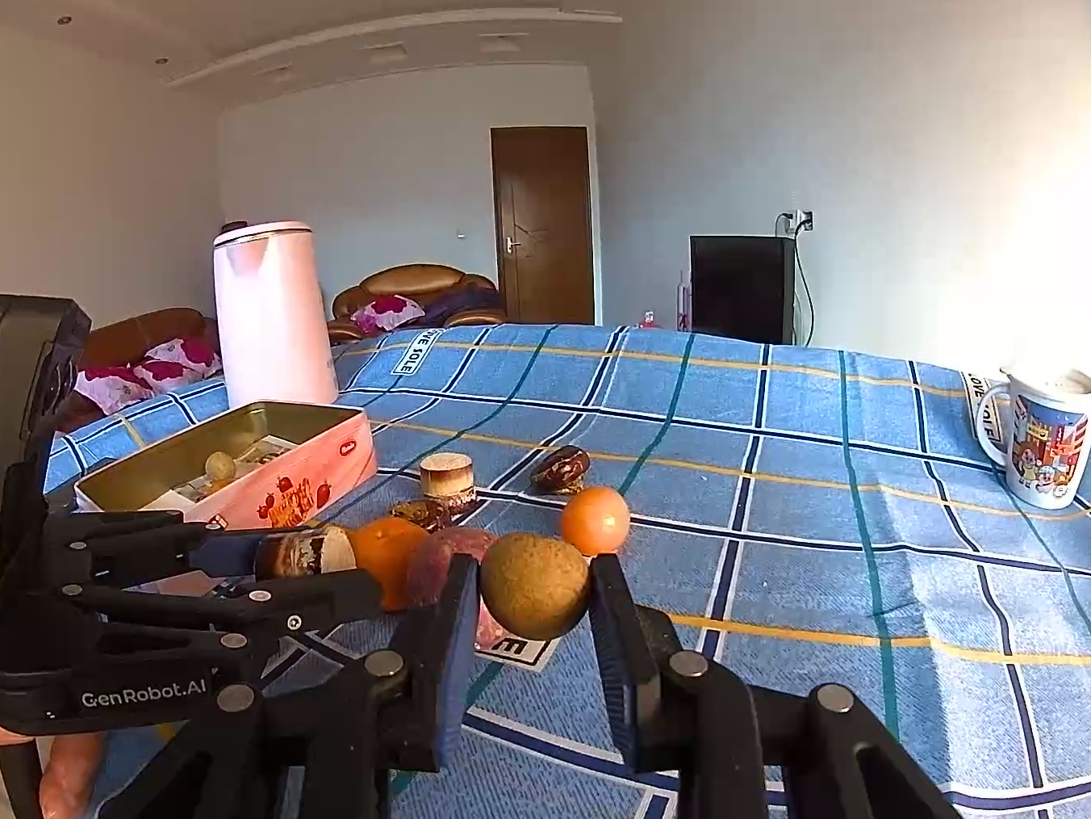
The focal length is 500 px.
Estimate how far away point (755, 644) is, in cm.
17.8
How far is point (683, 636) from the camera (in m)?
0.189
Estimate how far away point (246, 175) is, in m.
3.561
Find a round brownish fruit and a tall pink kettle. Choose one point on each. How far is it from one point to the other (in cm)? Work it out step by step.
Round brownish fruit: at (534, 585), depth ≈ 10.8 cm
Tall pink kettle: at (274, 337), depth ≈ 47.2 cm
Offset across the image ≈ 30.8 cm
Depth offset = 47.2 - 10.8 = 36.4 cm
Distance = √(offset across the image² + depth offset²) = √(30.8² + 36.4²) = 47.7 cm
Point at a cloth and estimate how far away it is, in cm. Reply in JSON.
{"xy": [826, 523], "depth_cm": 25.4}
